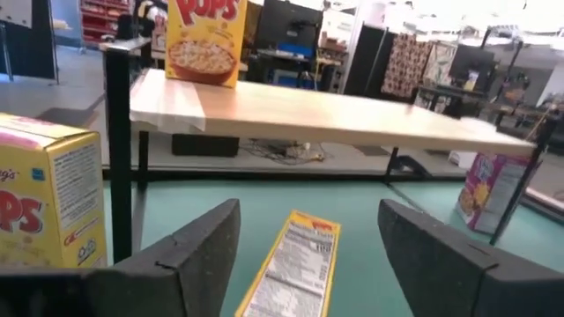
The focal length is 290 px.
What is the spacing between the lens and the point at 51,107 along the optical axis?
126.23 inches

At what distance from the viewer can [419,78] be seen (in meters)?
5.56

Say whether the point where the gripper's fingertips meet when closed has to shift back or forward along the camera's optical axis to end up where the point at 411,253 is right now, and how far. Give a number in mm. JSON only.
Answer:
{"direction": "back", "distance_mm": 27}

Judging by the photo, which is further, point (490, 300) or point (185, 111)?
point (185, 111)

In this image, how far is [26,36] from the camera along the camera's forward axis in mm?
4462

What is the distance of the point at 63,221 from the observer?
178 mm

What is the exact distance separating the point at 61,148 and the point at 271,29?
3.30 metres

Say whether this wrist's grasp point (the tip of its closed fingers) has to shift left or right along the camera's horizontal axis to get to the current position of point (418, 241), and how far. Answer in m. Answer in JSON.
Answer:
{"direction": "right", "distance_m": 0.027}

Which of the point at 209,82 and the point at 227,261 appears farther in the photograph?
the point at 209,82

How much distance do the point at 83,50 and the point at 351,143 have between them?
557.7cm

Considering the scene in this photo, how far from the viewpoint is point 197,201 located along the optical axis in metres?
0.36

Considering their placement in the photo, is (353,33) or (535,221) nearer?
(535,221)

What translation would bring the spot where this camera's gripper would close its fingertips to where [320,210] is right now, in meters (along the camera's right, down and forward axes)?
(0.039, 0.049, 0.283)

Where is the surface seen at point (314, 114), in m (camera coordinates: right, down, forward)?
(0.026, -0.042, 0.254)

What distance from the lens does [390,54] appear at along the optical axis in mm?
5359

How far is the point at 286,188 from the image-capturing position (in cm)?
43.9

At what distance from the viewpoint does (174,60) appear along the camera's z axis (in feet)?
0.93

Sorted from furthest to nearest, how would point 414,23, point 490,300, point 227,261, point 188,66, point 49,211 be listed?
point 414,23 → point 188,66 → point 49,211 → point 227,261 → point 490,300

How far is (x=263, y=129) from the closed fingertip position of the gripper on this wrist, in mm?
102

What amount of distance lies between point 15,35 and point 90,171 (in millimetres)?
6187

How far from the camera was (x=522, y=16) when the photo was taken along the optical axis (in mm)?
4062

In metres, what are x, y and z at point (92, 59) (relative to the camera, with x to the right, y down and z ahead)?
(-3.065, -1.629, 4.501)

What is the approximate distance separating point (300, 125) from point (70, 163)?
0.15 m

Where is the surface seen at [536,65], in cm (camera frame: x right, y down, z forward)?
(349.9, -133.4, 392.5)

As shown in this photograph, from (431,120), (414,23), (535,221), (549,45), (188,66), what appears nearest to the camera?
(188,66)

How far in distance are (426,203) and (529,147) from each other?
19.2 centimetres

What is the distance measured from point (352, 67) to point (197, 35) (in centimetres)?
541.8
